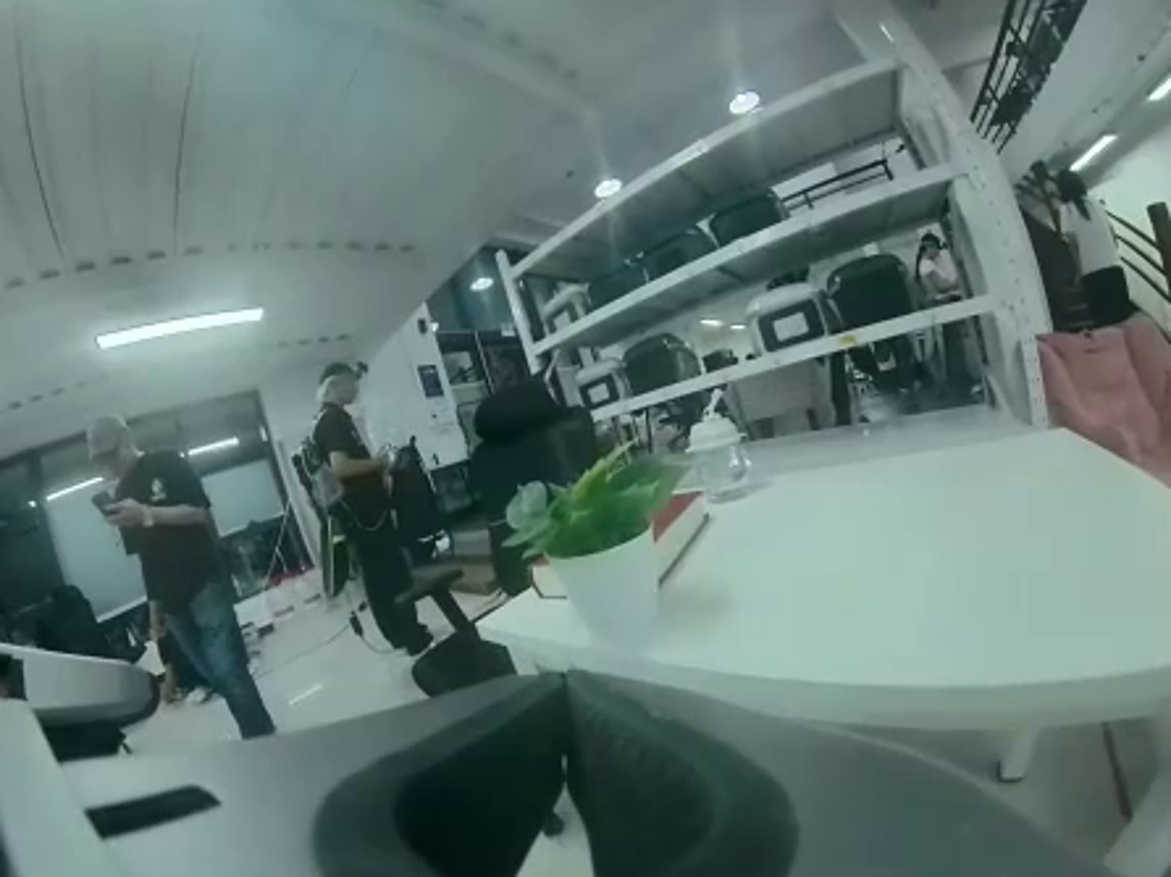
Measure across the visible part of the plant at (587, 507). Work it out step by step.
True size ~ 17.1 cm
Edges: (513, 538), (681, 470)
Size in the image = sqrt((681 - 513)**2 + (538 - 470)**2) = 181 px
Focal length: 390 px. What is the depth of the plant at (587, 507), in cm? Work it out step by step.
Depth = focal length * true size / size in the image = 390 * 17.1 / 181 = 36.8 cm
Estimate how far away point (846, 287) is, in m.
1.12
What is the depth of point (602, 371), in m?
1.93
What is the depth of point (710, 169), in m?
1.30
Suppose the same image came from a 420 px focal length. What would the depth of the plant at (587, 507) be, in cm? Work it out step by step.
Depth = focal length * true size / size in the image = 420 * 17.1 / 181 = 39.7 cm
